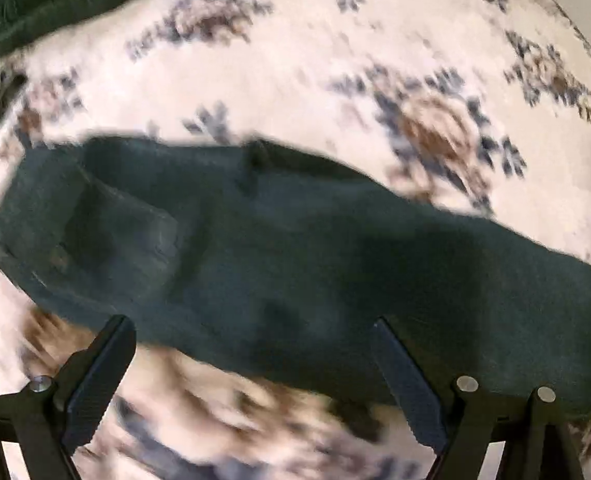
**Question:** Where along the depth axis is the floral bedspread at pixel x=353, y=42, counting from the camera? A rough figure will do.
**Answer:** 34 centimeters.

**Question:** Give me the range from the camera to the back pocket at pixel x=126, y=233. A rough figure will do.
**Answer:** 23 centimeters.

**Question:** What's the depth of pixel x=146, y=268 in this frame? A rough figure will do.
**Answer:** 23 centimeters.

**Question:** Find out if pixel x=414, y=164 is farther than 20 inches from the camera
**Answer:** No.

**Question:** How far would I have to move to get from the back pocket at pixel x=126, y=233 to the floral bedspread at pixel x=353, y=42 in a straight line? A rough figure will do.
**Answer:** 35 centimeters.

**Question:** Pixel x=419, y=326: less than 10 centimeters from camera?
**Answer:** No.

